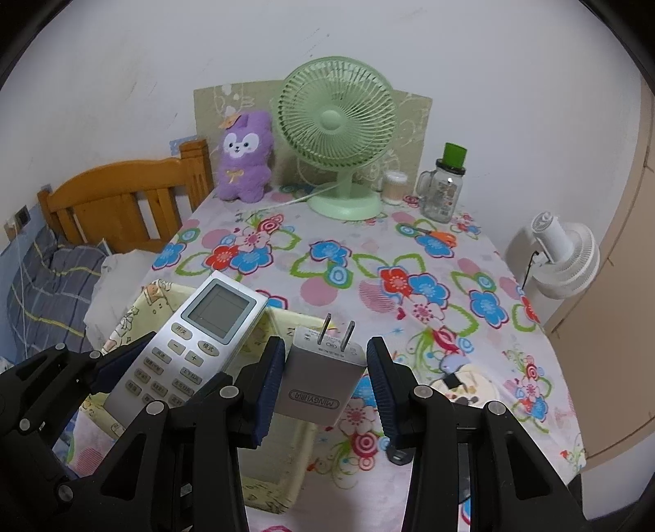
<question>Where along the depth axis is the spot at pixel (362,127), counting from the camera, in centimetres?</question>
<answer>35.0 cm.</answer>
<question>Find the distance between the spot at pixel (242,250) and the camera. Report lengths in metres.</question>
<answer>0.422 m.</answer>
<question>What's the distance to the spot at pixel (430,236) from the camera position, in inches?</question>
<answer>19.4 in.</answer>
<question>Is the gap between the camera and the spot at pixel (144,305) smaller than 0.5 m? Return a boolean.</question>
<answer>True</answer>
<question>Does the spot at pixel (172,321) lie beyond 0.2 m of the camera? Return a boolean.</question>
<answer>False</answer>
